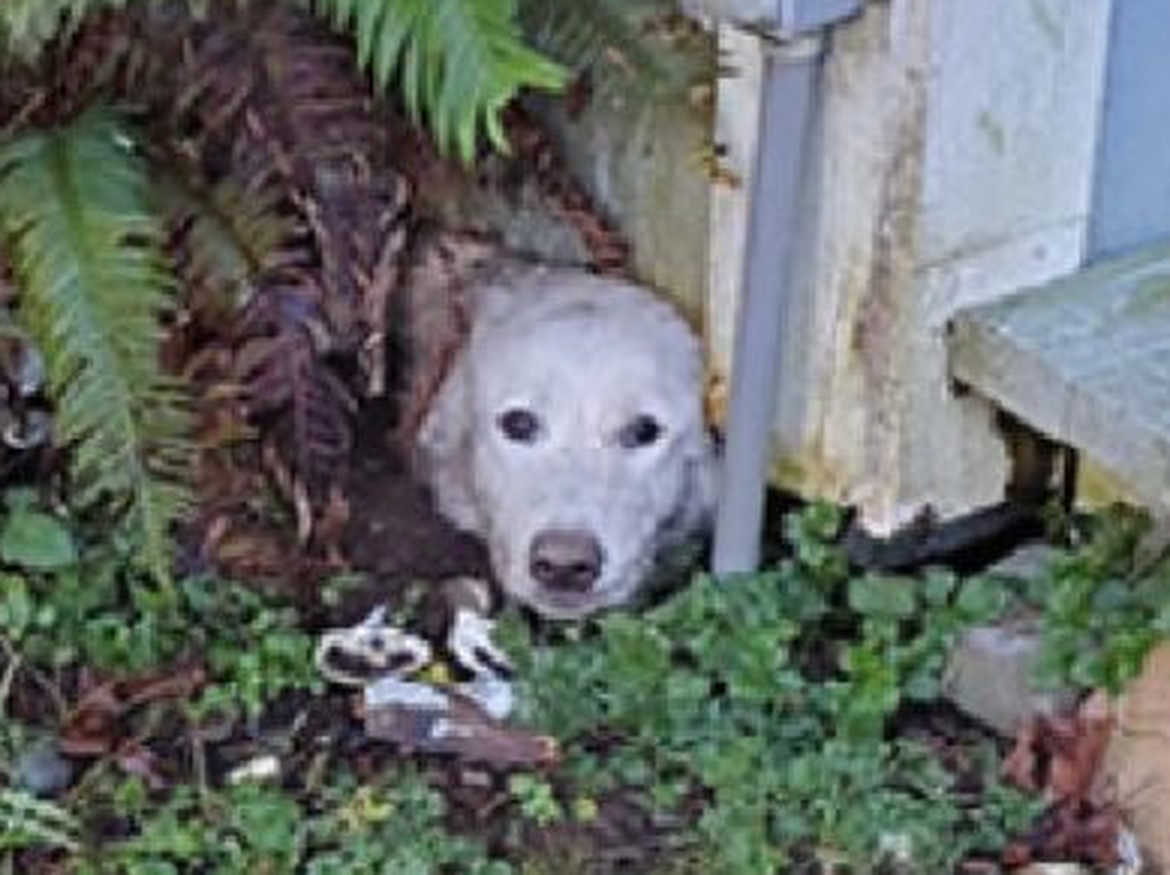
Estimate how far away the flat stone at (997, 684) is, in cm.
268.9
